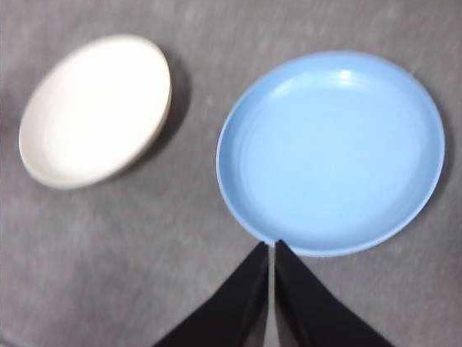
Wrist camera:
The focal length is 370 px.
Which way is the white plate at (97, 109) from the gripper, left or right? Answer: Left!
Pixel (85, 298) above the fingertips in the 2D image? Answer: No.
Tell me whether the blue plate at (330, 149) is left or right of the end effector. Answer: Right, as far as I can tell.
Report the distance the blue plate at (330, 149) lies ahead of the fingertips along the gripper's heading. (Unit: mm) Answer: 227 mm in the pointing direction.
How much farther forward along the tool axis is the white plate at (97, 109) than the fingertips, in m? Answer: 0.34 m in the pointing direction.
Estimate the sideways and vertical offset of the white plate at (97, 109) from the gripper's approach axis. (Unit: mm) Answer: Shift 206 mm left and 32 mm down.
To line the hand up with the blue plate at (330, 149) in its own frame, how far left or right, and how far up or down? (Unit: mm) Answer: You'd move 57 mm right and 43 mm down.
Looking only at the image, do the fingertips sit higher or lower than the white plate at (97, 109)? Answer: In the image, the fingertips appear lower than the white plate at (97, 109).
